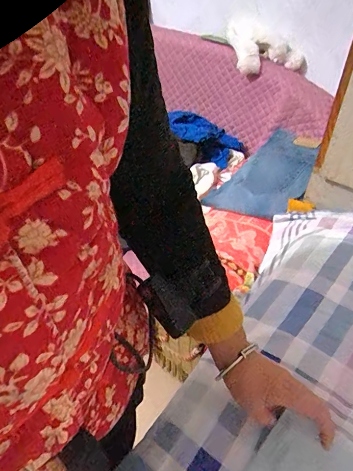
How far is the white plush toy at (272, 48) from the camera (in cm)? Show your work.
Edge pixels: (228, 23), (305, 73)
Real span ≈ 30.0 cm
Apparent span = √((305 - 228)² + (73 - 23)²) = 92 px
Focal length ≈ 360 px
Distance = focal length · real span / apparent span = 360 · 30.0 / 92 = 117.4 cm
